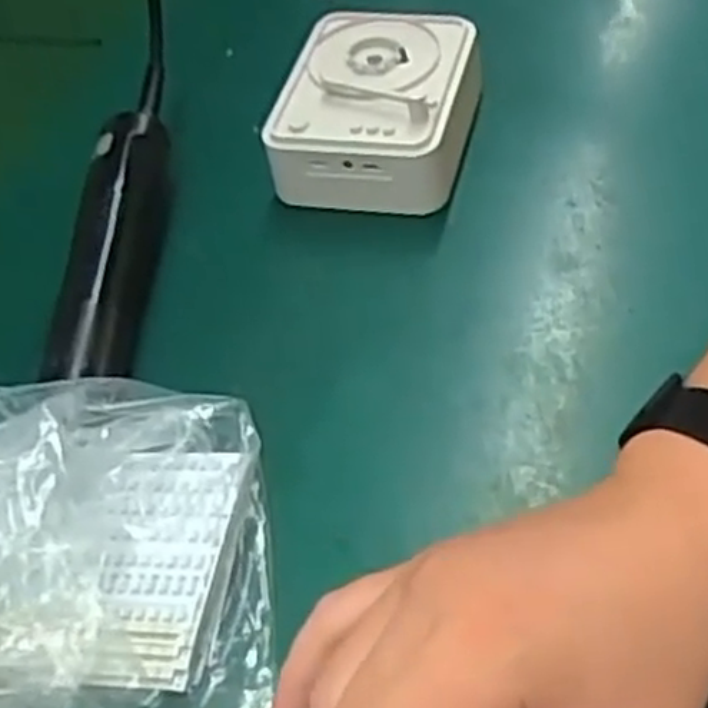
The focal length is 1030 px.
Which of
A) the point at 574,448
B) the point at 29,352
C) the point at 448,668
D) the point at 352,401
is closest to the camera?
the point at 448,668

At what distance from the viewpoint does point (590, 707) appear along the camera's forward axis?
10.85 inches

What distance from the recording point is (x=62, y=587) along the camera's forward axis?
0.402m

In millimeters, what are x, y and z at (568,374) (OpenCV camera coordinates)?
(100, 9, 469)

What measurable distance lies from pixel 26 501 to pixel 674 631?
0.234 meters

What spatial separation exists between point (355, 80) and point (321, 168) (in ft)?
0.211

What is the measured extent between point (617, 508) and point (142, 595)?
195 millimetres

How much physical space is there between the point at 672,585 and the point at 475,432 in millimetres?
172

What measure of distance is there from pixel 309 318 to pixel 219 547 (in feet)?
0.466

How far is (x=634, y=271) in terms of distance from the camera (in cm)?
50.6

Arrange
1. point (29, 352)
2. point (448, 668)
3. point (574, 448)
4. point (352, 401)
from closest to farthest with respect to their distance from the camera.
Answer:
point (448, 668) < point (574, 448) < point (352, 401) < point (29, 352)

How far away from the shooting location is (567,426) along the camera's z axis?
45.1 centimetres

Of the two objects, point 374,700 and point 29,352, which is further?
point 29,352

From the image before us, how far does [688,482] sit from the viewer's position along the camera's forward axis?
317mm

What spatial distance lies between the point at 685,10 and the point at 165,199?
1.373 feet

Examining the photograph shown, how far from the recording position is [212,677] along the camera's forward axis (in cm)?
39.3

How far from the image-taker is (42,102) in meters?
0.762

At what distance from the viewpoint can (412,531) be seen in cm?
43.7

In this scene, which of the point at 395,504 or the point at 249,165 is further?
the point at 249,165

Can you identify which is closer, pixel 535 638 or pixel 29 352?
pixel 535 638

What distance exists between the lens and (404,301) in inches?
20.68

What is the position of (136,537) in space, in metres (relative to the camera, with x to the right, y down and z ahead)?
(-0.086, 0.074, 0.433)

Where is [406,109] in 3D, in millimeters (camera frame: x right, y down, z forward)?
(29, -129, 539)
